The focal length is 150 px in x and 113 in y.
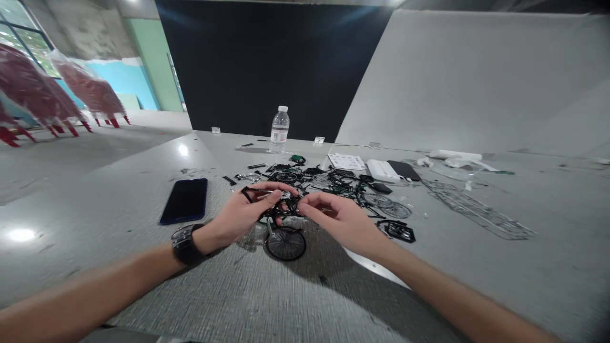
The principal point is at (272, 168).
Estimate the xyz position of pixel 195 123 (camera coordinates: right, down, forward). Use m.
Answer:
(-0.421, -0.331, 0.811)

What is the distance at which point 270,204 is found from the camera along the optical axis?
21.5cm

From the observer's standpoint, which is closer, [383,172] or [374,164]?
[383,172]

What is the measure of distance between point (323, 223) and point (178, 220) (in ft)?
0.838

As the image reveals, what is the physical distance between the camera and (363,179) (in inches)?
17.99

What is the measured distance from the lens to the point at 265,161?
0.527 m

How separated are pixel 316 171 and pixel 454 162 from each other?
64.4 cm

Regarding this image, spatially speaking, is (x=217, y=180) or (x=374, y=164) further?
(x=374, y=164)

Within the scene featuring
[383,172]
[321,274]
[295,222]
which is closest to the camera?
[321,274]

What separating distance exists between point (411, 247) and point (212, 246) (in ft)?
1.101

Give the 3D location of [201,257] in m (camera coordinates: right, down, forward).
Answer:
(-0.091, 0.151, 0.191)

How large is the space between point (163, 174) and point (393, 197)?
0.630 meters

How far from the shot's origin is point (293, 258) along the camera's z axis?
0.743 feet

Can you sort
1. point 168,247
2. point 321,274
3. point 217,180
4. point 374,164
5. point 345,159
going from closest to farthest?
1. point 168,247
2. point 321,274
3. point 217,180
4. point 374,164
5. point 345,159

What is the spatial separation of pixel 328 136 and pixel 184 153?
678 millimetres

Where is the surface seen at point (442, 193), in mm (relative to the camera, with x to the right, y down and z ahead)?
(486, 95, 422)

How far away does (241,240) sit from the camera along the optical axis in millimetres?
250

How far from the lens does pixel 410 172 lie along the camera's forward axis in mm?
519

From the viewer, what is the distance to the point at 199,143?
2.184 ft

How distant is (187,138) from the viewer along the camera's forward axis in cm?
72.1

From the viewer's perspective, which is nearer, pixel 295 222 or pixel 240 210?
pixel 240 210

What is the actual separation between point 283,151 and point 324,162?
0.570 ft

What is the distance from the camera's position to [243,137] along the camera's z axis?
763 mm
